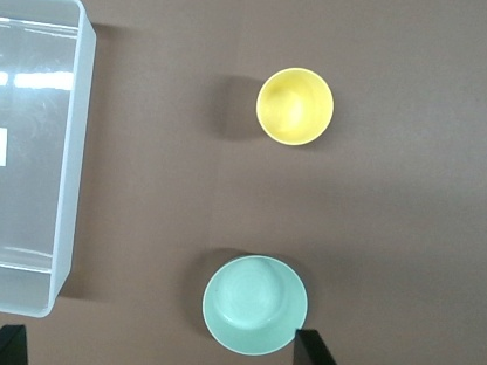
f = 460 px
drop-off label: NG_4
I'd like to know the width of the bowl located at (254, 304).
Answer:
Close to 125 mm.
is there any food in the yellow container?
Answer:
No, the yellow container is empty.
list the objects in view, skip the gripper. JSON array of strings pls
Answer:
["yellow cup", "mint green bowl", "clear plastic bin"]
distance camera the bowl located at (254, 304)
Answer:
Roughly 567 mm.
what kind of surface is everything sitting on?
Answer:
Everything is on a plain brownish-grey flat surface.
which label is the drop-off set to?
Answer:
NG_4
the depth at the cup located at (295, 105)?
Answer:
Estimated at 533 mm.
